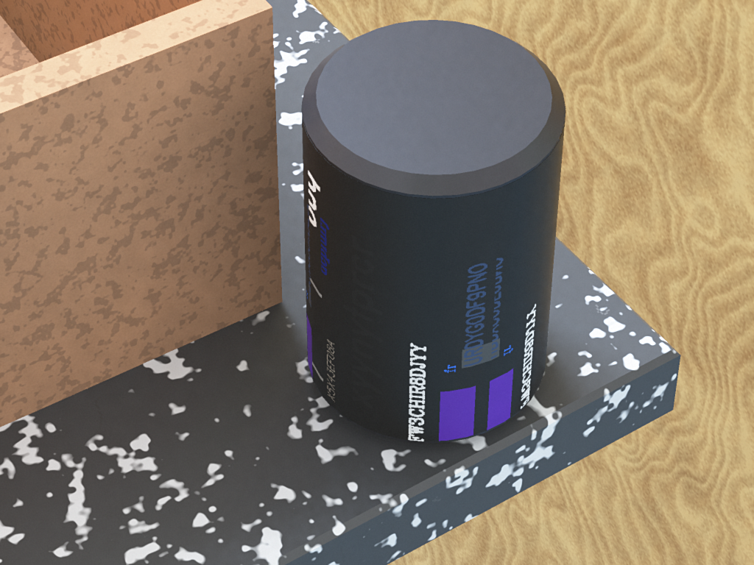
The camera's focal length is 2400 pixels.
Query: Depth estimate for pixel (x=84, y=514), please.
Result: 70.6 centimetres
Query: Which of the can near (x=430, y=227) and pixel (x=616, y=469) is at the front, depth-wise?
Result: the can near (x=430, y=227)
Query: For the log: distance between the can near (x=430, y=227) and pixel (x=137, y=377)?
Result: 13.3 centimetres
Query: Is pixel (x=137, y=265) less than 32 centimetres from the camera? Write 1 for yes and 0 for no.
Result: 0
